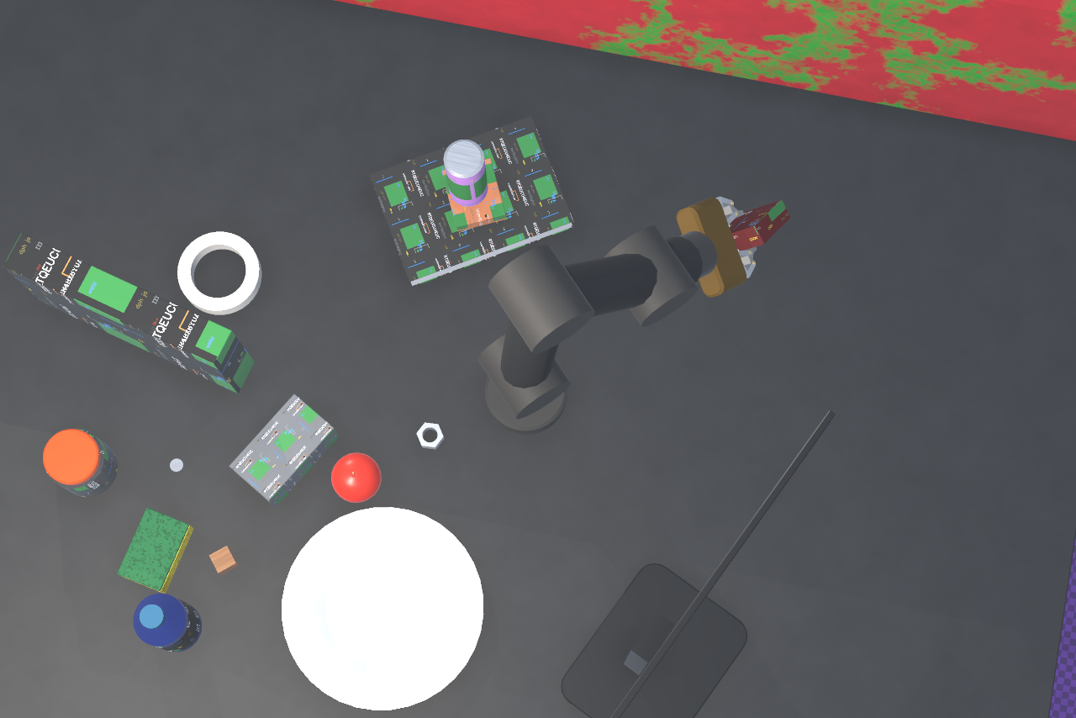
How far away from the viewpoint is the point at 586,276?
218.6cm

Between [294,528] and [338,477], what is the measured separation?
4.07 inches

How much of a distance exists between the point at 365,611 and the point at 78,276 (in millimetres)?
577

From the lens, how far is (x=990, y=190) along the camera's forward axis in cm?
266.7

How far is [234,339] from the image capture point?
247.2 centimetres

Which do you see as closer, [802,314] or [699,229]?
[699,229]

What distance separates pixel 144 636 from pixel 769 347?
0.92 metres

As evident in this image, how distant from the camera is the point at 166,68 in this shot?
2721 millimetres

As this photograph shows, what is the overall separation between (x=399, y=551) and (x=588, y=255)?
48.4cm

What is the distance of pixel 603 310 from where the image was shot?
2.22 meters

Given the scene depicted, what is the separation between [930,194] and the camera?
8.751ft

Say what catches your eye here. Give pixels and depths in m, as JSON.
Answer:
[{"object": "box", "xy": [284, 450], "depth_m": 2.536}, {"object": "jar", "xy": [80, 462], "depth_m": 2.492}]

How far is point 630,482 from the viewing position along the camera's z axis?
2584mm

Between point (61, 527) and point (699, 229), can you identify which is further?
point (61, 527)

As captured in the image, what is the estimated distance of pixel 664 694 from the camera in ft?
8.24

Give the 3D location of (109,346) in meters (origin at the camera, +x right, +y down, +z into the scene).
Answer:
(-0.589, -0.017, 2.633)

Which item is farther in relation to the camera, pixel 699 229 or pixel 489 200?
pixel 489 200

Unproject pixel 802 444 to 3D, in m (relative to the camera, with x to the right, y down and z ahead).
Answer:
(0.358, 0.116, 2.593)
